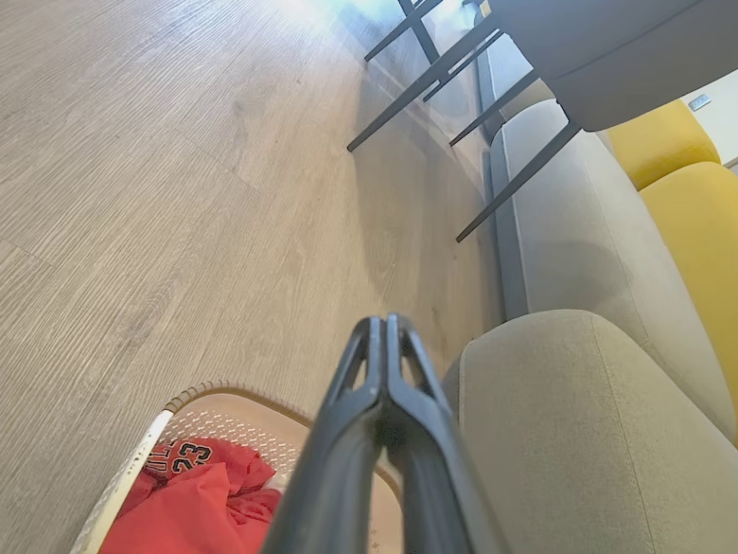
Compute the norm of the vector from the spot at pixel (106, 269) to the spot at pixel (74, 40). Measure in inches.

15 inches.

Compute the norm of the vector from the spot at pixel (412, 254) to the spot at pixel (219, 417). Measure in inches.

26 inches.

Compute the norm of the vector from the spot at pixel (130, 358) to the spot at pixel (687, 234). Measure in inches.

71 inches.

Has the spot at pixel (219, 417) got more than 40 inches of space between it and the camera? Yes or no?

No.

From the camera's point of view, which is nearer: the spot at pixel (412, 254) or the spot at pixel (130, 358)?

The spot at pixel (130, 358).

How much farther from the camera is the spot at pixel (687, 234) than the spot at pixel (298, 112), in inches?

24 inches.

Depth estimate for the spot at pixel (74, 40), please. Measure in inches.

27 inches.

